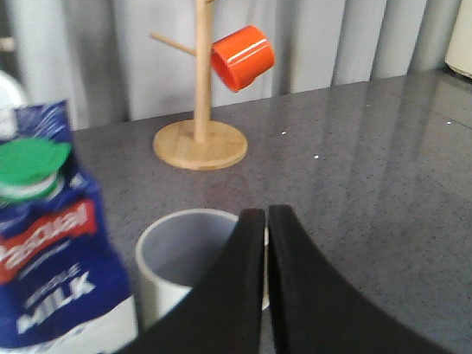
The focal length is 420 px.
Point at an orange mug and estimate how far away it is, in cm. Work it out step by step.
Position in the image: (243, 55)
Opposite edges: (217, 73), (267, 40)
Size in pixels = √((267 - 217)² + (73 - 40)²) = 60 px
Physical size ≈ 7.9 cm
Distance from the camera = focal length × physical size / size in pixels = 420 × 7.9 / 60 = 55.3 cm
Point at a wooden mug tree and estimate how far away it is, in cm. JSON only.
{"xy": [202, 144], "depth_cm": 57.4}
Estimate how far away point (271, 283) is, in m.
0.093
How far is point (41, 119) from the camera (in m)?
0.211
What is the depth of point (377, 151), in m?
0.607
